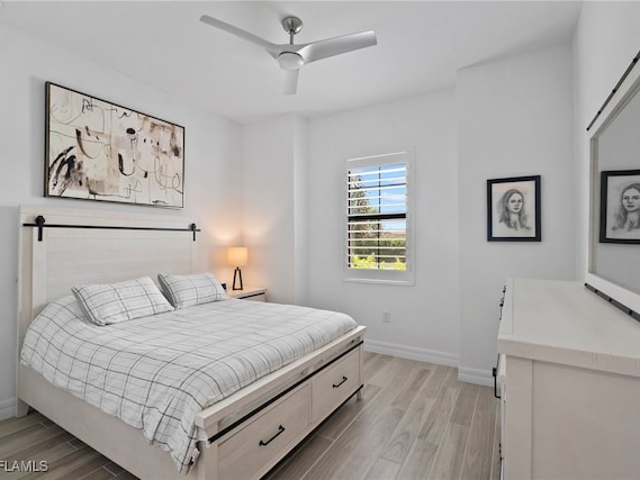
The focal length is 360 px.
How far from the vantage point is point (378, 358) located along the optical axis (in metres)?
3.67

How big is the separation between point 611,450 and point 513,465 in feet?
0.74

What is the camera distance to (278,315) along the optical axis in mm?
2692

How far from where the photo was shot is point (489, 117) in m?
2.92

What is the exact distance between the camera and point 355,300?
399 cm

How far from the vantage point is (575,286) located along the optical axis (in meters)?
1.90

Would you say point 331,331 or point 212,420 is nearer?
point 212,420

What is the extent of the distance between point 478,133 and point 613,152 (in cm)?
163

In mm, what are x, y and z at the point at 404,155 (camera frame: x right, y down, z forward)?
(876, -873, 3710)

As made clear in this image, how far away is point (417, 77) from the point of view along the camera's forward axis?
3211 mm

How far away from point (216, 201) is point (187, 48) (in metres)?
1.71

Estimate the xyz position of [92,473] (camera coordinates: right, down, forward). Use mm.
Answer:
(-1190, 1228, 1929)

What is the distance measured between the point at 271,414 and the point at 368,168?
280 centimetres

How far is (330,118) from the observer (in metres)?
4.19

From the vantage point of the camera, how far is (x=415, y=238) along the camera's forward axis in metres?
3.64

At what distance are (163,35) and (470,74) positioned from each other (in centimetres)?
243

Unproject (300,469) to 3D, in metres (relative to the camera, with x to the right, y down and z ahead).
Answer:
(-0.10, 1.24, 1.95)

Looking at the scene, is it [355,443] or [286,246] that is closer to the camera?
[355,443]

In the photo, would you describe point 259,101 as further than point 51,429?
Yes

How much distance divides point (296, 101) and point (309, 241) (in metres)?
1.56

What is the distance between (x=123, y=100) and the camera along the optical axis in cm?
321

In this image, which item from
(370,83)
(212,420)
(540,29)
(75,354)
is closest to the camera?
(212,420)

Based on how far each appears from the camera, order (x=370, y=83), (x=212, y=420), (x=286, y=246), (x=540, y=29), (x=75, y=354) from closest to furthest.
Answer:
(x=212, y=420), (x=75, y=354), (x=540, y=29), (x=370, y=83), (x=286, y=246)
